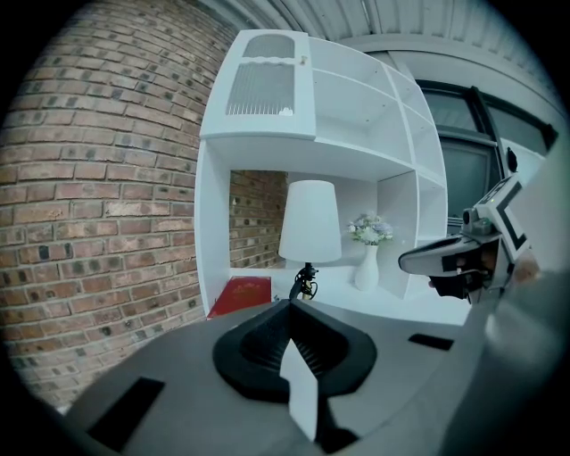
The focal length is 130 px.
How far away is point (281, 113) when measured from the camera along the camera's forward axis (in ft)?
0.935

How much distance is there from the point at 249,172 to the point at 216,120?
0.472 metres

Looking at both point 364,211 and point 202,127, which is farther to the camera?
point 364,211

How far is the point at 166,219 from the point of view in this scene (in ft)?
1.322

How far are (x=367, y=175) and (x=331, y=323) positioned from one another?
0.618 metres

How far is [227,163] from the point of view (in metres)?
0.454

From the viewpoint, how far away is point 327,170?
1.676 ft

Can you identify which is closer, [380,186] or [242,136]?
[242,136]

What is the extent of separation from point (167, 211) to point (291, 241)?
0.474 meters

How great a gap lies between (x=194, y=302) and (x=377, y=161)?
90.7cm

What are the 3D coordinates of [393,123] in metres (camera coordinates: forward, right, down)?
(0.384, 0.451, -0.440)

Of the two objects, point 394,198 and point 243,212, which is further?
point 243,212

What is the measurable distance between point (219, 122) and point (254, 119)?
8.8cm

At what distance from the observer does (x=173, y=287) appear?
0.417m

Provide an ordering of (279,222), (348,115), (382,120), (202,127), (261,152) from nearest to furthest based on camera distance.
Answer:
(202,127) → (261,152) → (382,120) → (348,115) → (279,222)

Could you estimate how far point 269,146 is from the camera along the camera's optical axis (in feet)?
1.129

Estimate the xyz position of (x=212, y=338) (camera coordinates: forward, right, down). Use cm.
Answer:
(5.0, -3.6, 5.4)

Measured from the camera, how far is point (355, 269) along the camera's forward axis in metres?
0.567

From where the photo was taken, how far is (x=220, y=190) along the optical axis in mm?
423

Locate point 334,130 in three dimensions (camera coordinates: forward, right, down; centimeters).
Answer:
(55.2, 23.6, -47.6)

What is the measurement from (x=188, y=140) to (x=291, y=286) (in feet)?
2.472

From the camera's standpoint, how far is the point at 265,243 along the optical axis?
90.1 centimetres

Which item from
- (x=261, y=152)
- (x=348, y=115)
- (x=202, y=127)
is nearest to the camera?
(x=202, y=127)
